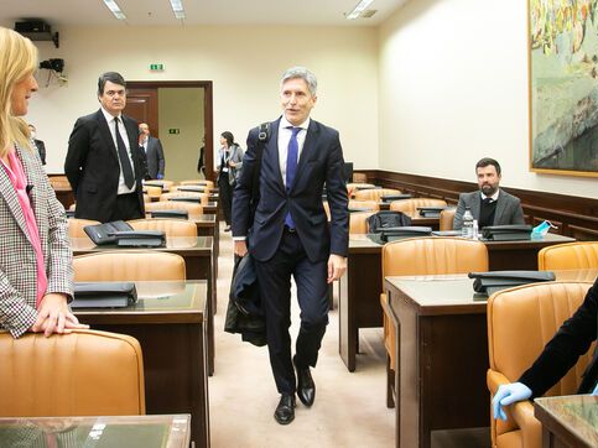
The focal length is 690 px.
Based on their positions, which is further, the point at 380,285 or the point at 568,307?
the point at 380,285

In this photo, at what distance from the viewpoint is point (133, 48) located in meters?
12.0

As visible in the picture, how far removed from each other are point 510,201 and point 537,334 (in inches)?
118

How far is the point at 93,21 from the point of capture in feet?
37.9

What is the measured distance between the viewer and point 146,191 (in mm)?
7988

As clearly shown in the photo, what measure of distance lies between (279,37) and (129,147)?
326 inches

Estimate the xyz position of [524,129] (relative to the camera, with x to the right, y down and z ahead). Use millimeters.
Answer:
(2063, -867, 6267)

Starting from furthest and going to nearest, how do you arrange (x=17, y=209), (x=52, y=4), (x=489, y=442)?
(x=52, y=4) → (x=489, y=442) → (x=17, y=209)

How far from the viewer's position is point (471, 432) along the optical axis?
9.94ft

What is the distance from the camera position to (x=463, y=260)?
3.21 metres

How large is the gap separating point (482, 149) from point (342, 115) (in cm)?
520

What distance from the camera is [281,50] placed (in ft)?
39.4

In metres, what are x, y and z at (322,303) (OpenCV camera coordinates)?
(0.10, 0.35, 3.05)

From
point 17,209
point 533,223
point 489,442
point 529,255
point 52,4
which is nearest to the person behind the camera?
point 17,209

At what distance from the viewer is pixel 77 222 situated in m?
3.98

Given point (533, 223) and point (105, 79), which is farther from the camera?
point (533, 223)

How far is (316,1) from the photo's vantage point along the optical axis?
33.0 ft

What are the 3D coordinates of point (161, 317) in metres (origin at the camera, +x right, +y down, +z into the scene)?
(-0.41, 0.28, 2.10)

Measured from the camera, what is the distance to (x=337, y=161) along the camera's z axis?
3073 millimetres

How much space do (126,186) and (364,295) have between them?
5.23 feet

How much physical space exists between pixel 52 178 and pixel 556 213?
352 inches

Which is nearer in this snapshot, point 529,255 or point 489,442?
point 489,442

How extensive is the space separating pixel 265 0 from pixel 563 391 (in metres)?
8.85
